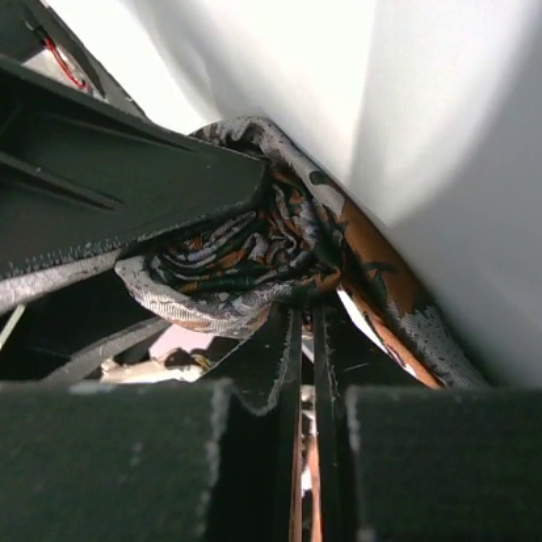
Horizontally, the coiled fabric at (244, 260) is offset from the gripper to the left.
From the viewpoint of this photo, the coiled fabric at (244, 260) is 139 millimeters away.
